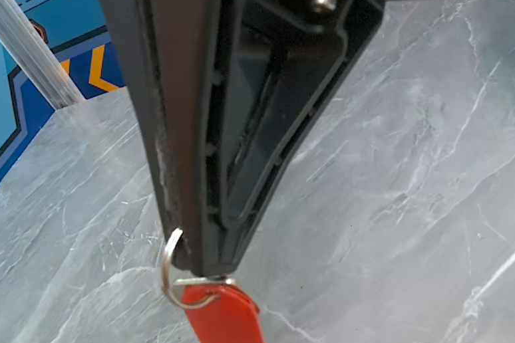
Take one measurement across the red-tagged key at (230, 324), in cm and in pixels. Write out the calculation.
Real size ≈ 1.8 cm
Endpoints: (195, 332), (258, 319)
Size in the image = √((258 - 195)² + (332 - 319)²) = 64 px
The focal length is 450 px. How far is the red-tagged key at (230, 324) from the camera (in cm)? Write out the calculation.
Depth = focal length · real size / size in the image = 450 · 1.8 / 64 = 12.7 cm
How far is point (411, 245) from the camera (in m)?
0.30
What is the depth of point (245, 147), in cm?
11.9
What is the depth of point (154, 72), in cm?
9.7
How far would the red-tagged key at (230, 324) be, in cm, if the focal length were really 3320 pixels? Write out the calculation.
Depth = focal length · real size / size in the image = 3320 · 1.8 / 64 = 93.4 cm
